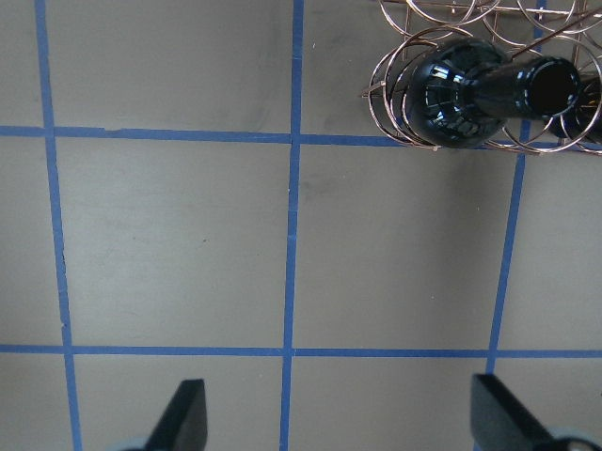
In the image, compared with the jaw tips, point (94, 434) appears lower.
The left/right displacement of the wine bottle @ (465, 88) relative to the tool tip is 3.3 inches to the right.
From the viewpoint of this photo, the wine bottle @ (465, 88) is 10.2 inches away.
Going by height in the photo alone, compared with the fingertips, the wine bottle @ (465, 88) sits higher.
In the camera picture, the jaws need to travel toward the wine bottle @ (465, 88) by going up.
